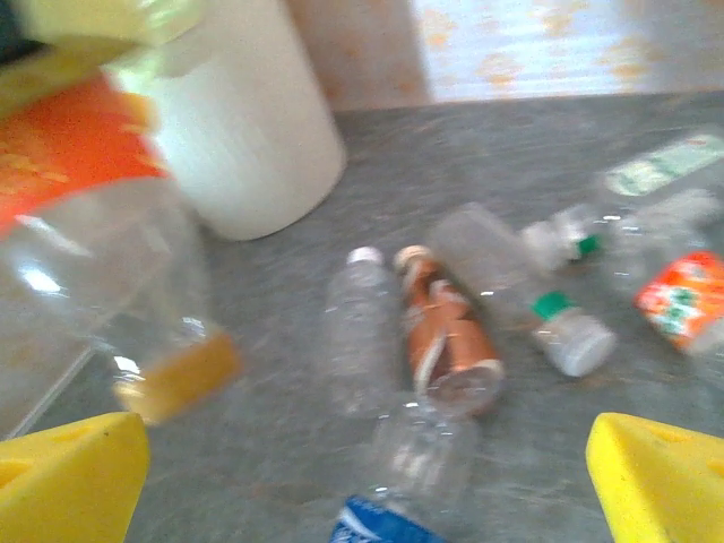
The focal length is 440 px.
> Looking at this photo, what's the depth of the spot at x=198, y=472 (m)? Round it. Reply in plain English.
That's 0.38 metres.
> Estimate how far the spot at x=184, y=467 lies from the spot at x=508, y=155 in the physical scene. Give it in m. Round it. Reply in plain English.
It comes to 0.45 metres.
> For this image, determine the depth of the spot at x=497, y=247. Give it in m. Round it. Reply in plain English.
Depth: 0.35 metres.
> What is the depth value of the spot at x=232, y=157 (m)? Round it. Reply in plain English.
It's about 0.48 metres away.
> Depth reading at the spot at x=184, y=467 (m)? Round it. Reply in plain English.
Roughly 0.39 metres from the viewpoint.
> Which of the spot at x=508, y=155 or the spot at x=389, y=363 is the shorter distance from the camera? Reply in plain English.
The spot at x=389, y=363.
